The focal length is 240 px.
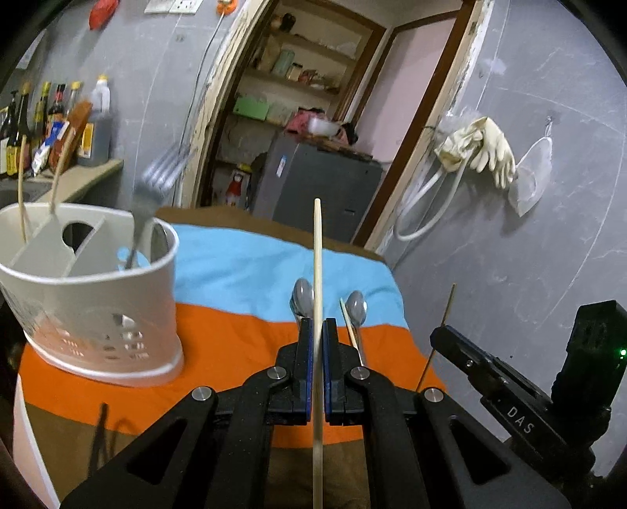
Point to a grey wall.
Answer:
(529, 254)

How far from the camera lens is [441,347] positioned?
15.1cm

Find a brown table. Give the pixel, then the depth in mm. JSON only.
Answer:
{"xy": [219, 215], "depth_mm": 391}

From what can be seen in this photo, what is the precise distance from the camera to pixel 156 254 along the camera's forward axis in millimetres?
129

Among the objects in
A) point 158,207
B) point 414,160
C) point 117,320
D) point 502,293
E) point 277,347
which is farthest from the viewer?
point 414,160

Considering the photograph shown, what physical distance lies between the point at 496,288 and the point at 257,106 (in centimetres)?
177.1

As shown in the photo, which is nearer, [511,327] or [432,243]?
[511,327]

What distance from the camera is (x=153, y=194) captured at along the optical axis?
125 millimetres

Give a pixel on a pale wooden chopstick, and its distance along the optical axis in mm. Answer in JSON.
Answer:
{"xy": [317, 254], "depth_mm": 149}

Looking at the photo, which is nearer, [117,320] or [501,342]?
[117,320]

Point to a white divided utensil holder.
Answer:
[98,297]

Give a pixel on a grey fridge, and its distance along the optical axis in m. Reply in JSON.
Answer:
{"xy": [313, 184], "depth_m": 1.097}

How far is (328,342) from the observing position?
0.325 feet

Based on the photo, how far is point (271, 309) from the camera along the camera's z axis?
29.4cm

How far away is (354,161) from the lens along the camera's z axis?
109.8 centimetres

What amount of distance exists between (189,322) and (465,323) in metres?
0.75

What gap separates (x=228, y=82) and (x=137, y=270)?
2.227 ft

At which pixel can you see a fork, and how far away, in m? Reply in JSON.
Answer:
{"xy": [145, 204], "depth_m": 0.123}

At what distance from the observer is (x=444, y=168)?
2.219 feet

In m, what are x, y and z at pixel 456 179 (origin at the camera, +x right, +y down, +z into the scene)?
(0.454, -0.274, 0.644)

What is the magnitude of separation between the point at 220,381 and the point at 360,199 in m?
1.19

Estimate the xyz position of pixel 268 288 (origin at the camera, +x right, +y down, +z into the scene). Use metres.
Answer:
(-0.062, 0.033, 0.316)

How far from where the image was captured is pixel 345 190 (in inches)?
46.32
